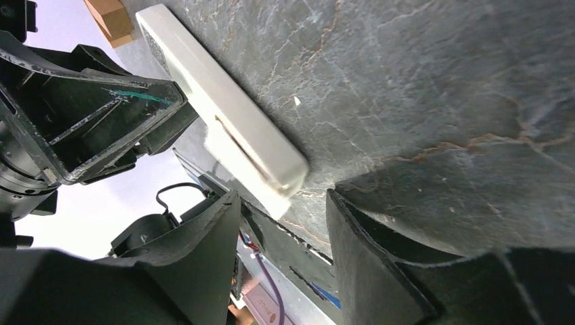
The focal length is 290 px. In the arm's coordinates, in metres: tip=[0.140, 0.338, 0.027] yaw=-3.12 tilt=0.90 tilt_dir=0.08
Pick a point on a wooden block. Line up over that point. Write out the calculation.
Wooden block: at (108, 23)
Where the gripper would land: (288, 193)
Error right in the image ≈ -0.267 m
Error up in the image ≈ -0.015 m (measured in the arm's xy plane; from this camera angle, the point appears above the landing spot)
Image right, in the arm's axes = (cos(yaw), sin(yaw)) = (cos(-3.12), sin(-3.12)) = (-1.000, -0.022)
Image up, in the arm's axes = (-sin(yaw), cos(yaw)) = (0.022, -1.000)
Move = error right * image right + error up * image up = -0.267 * (-1.000, -0.022) + (-0.015) * (0.022, -1.000) = (0.267, 0.021) m
Goal = tip + move = (0.140, 0.338) + (0.267, 0.021) = (0.407, 0.359) m
Distance to move = sqrt(0.267^2 + 0.021^2) = 0.268 m
Lined up before the move (within 0.02 m)? 0.268 >= 0.02, so no
